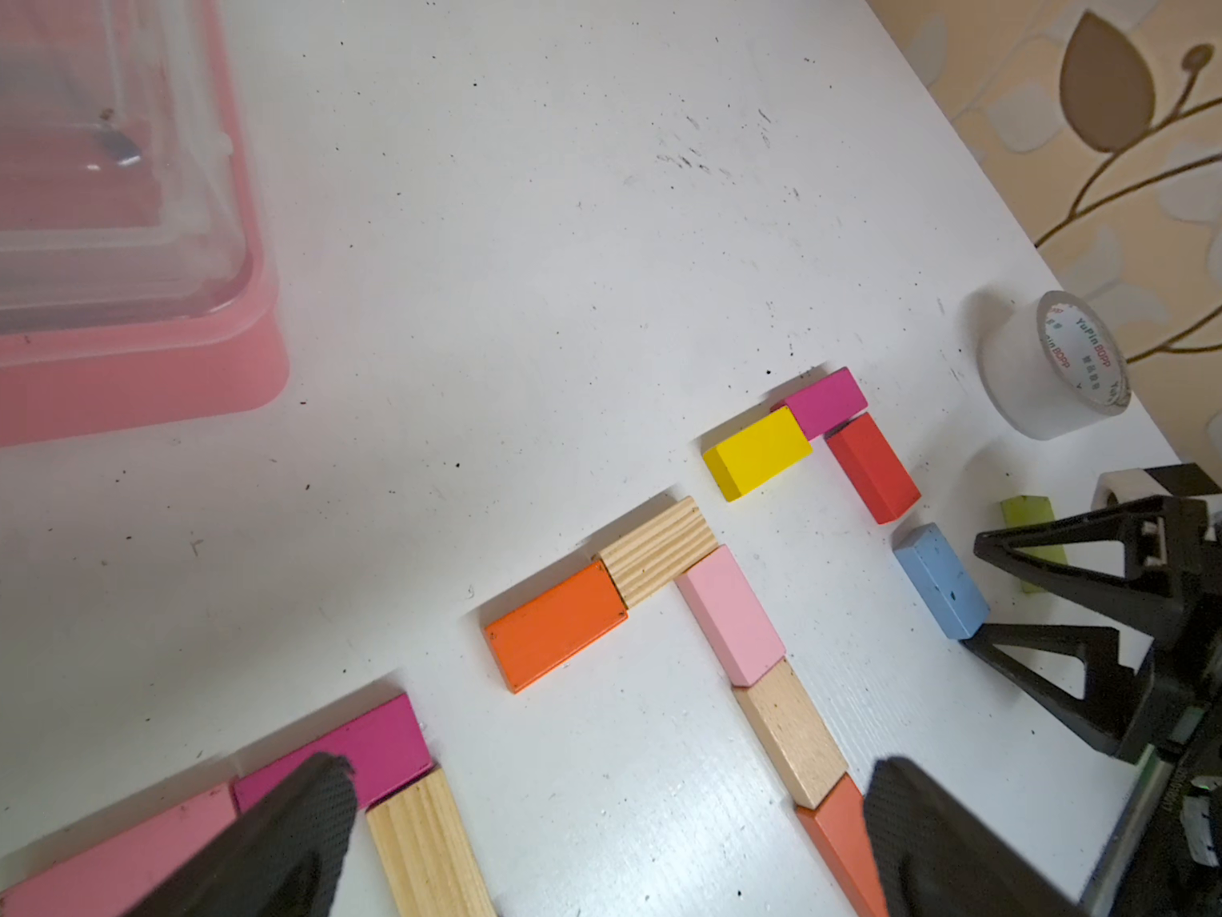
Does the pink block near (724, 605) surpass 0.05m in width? No
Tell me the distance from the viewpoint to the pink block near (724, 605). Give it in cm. Around 26.5cm
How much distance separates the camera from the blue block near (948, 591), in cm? Around 32.1cm
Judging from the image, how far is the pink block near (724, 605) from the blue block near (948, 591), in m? Around 0.156m
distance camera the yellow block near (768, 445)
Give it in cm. Around 30.3cm
